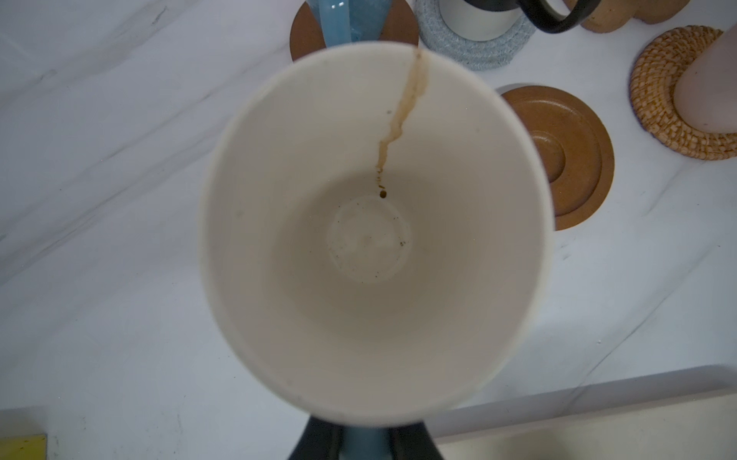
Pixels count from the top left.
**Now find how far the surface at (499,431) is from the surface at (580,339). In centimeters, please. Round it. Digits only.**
9

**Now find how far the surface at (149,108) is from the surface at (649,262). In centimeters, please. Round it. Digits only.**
42

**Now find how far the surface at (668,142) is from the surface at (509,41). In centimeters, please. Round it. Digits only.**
14

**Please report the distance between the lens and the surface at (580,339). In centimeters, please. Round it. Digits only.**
19

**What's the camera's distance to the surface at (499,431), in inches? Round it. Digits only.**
7

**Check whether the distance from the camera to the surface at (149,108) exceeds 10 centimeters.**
yes

